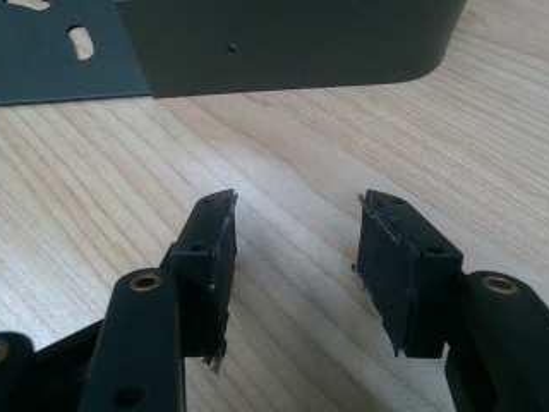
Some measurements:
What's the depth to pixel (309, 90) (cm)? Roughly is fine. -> around 14 centimetres
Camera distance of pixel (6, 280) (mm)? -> around 110 millimetres
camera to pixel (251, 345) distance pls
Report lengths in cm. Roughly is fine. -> around 10 centimetres
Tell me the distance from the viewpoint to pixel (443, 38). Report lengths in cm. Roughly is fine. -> around 14 centimetres
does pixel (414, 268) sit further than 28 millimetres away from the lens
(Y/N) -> Y
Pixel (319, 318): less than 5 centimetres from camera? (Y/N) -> N
